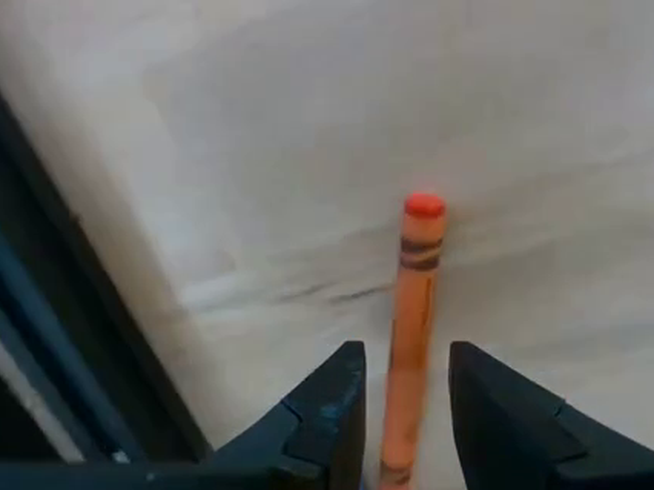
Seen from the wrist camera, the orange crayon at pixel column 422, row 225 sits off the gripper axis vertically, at 1.2 in up.
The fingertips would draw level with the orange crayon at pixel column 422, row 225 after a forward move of 0.2 in.
